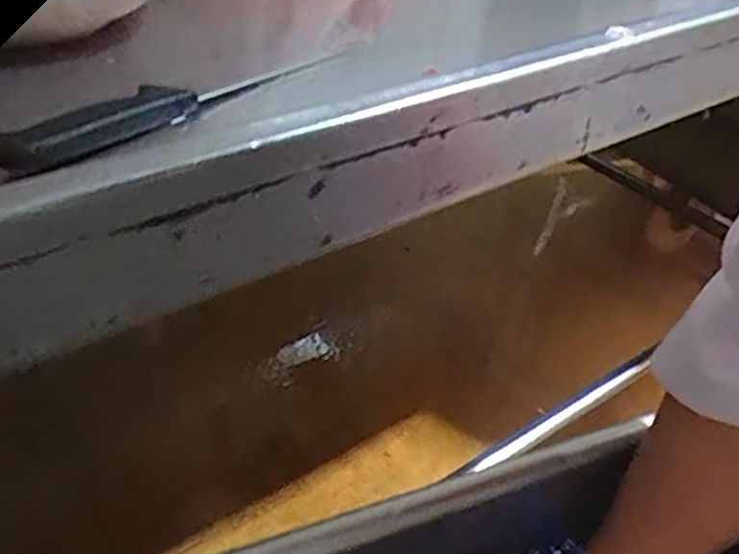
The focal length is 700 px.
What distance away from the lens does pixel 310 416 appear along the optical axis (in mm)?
1516

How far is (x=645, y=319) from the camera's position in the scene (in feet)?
6.253

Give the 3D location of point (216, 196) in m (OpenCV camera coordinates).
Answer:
(-0.091, -0.047, 0.413)

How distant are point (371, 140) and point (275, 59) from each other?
569 millimetres

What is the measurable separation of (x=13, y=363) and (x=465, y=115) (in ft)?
1.116

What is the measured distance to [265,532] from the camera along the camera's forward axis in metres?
1.156

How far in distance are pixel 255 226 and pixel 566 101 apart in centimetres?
29.4

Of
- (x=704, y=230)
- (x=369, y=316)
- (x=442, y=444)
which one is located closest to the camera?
(x=442, y=444)

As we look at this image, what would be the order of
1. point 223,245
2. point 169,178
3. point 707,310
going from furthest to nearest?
point 223,245, point 169,178, point 707,310

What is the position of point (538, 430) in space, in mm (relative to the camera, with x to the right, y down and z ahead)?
(253, 231, 1049)

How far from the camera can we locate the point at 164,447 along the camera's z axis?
1354 millimetres

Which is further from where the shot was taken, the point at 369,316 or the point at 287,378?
the point at 369,316

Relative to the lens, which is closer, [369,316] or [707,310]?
[707,310]

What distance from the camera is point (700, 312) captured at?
14.06 inches

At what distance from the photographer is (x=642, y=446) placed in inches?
17.44

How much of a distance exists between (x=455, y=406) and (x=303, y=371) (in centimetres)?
47.7

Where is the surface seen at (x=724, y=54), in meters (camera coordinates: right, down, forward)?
(0.347, -0.218, 0.694)

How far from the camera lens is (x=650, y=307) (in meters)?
1.912

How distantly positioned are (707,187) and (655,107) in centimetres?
124.9

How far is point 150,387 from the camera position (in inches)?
53.78

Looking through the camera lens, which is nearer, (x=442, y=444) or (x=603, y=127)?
(x=603, y=127)

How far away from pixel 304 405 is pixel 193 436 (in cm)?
24.4

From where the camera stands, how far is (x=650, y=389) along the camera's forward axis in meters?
1.160
